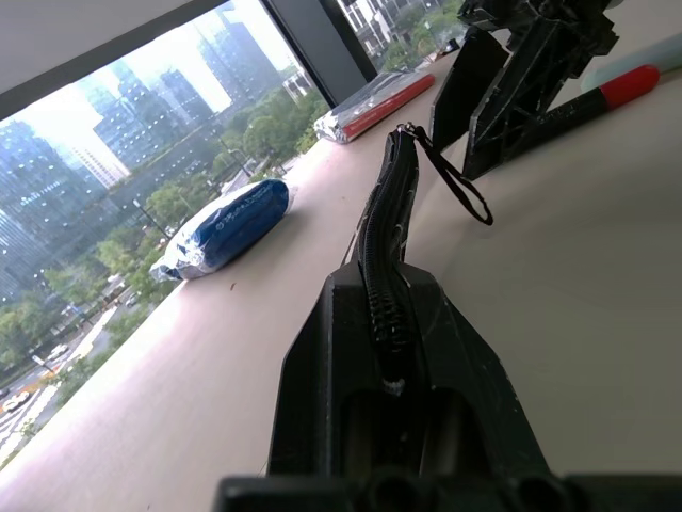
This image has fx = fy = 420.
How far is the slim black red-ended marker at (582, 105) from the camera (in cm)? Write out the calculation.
True size: about 1.8 cm
Edge pixels: (578, 96), (590, 120)
Apparent size = sqrt((590 - 578)^2 + (120 - 96)^2) = 27 px
Depth = focal length * true size / apparent size = 420 * 1.8 / 27 = 28.0 cm
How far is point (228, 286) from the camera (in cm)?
44.1
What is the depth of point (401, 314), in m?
0.07
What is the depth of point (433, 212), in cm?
30.4
